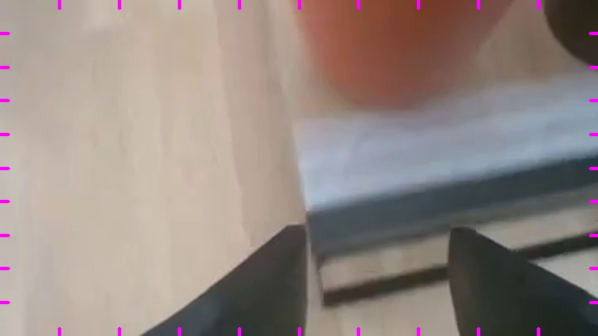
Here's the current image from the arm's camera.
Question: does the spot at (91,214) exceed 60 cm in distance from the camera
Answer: No

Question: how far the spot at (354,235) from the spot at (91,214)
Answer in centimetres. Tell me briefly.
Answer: 23.8 cm

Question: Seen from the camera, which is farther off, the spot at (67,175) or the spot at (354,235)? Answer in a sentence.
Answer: The spot at (67,175) is the more distant one.

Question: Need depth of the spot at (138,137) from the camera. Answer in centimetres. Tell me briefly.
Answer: 34.7 cm.

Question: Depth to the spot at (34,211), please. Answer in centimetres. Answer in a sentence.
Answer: That's 33.2 cm.

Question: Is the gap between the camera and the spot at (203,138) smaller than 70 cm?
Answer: Yes

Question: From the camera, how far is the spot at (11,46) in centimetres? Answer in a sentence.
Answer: It's roughly 37.7 cm from the lens.

